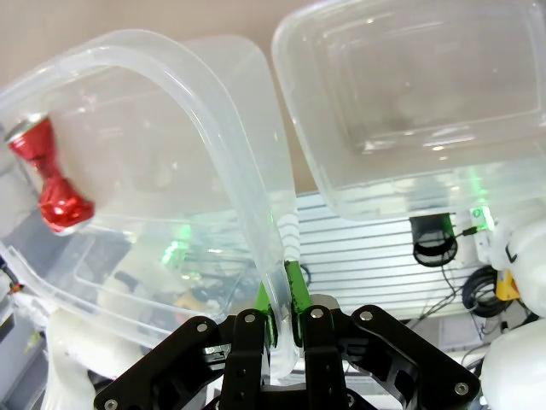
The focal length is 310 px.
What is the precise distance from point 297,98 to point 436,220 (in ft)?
1.217

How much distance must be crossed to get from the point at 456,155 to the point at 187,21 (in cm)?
36.8

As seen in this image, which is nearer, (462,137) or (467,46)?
(467,46)

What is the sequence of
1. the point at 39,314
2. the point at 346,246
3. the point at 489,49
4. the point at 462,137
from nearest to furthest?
the point at 489,49
the point at 462,137
the point at 346,246
the point at 39,314

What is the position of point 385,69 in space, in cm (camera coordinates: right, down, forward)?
(12.3, -15.6, 30.1)

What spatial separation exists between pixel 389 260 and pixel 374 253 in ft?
0.126

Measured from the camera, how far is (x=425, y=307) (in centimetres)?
68.5

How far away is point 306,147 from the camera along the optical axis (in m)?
0.273

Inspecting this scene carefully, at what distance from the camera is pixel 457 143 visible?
0.321m

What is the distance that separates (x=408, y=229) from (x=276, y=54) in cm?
47.0

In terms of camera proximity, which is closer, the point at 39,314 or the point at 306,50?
the point at 306,50

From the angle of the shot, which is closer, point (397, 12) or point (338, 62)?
point (397, 12)

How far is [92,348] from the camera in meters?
0.499

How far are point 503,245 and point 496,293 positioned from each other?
0.230 m

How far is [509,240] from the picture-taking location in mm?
362

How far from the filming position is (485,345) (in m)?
0.598

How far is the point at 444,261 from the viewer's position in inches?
18.94

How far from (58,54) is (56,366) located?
606mm

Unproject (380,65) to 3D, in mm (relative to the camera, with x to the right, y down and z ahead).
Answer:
(117, -160, 300)

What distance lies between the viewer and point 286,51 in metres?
0.229

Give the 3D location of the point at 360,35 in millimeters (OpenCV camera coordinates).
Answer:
(94, -189, 287)

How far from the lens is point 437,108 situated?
0.307 metres

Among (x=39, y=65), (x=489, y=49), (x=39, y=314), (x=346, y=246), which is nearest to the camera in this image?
(x=489, y=49)
